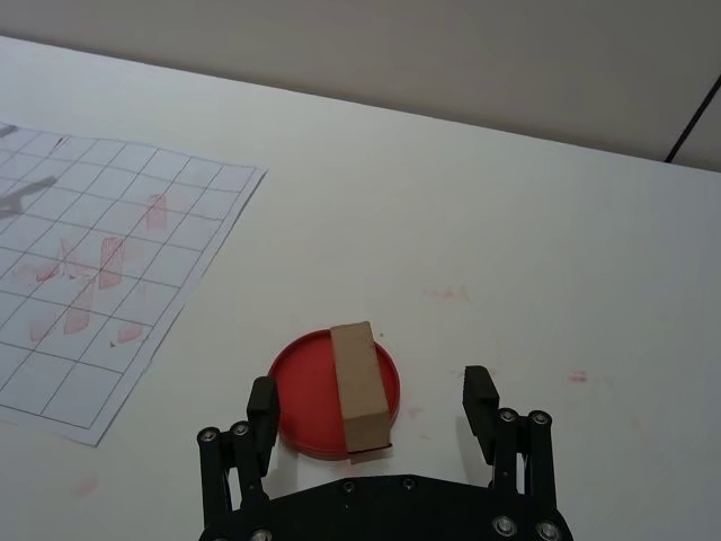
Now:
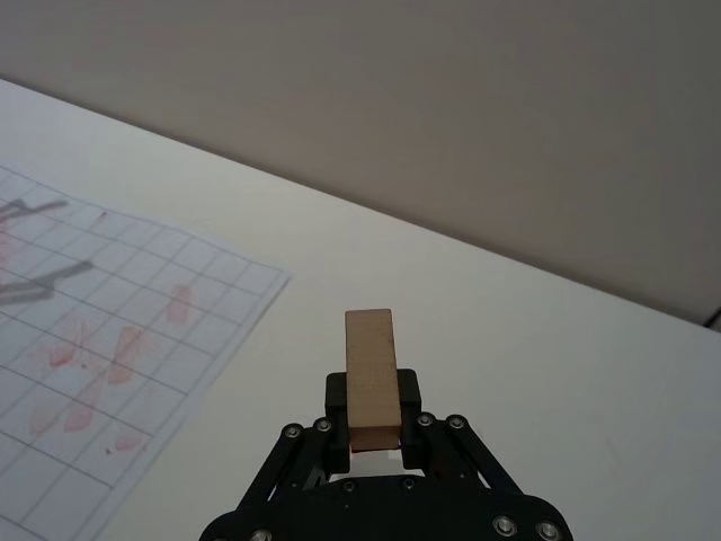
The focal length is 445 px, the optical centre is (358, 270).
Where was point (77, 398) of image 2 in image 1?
[70, 305]
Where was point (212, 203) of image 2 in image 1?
[172, 115]
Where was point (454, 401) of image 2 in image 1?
[441, 259]
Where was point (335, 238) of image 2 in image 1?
[302, 132]
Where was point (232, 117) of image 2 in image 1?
[177, 26]
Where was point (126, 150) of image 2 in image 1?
[71, 76]
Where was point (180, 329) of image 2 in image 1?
[162, 232]
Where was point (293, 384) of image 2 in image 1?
[283, 265]
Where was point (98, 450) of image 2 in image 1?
[102, 345]
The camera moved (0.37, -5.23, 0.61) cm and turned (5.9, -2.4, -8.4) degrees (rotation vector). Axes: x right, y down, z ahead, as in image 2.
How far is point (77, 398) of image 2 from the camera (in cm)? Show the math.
In image 1: (70, 305)
Lens distortion: small
Without the rotation = (70, 305) rotated by (-5.9, 2.4, 8.4) degrees = (88, 309)
Disparity in y = 309 - 398 = -89 px
Pixels from centre = 309 - 270 = 39 px
Depth = (focal length * move down - pixels from centre * move ahead) / disparity = (445 * (-5.23) - 39 * 0.61) / (-89) = (-2327.35 - 23.79) / (-89) = -2351.14 / (-89) = 26.4 cm
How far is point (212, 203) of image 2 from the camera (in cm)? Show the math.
In image 1: (172, 115)
Lens distortion: small
Without the rotation = (172, 115) rotated by (-5.9, 2.4, 8.4) degrees = (219, 144)
Disparity in y = 144 - 203 = -59 px
Pixels from centre = 144 - 270 = -126 px
Depth = (focal length * move down - pixels from centre * move ahead) / disparity = (445 * (-5.23) - (-126) * 0.61) / (-59) = (-2327.35 - (-76.86)) / (-59) = -2250.49 / (-59) = 38.1 cm
